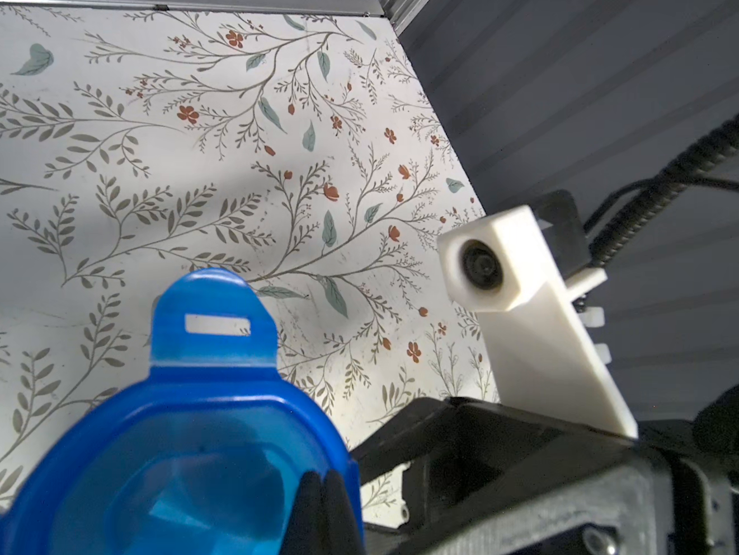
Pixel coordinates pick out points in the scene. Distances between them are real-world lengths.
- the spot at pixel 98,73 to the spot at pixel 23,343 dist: 168 mm
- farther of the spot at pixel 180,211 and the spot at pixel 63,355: the spot at pixel 180,211
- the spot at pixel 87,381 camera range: 179 mm
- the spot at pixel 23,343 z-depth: 165 mm
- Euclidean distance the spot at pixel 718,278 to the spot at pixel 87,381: 547 mm
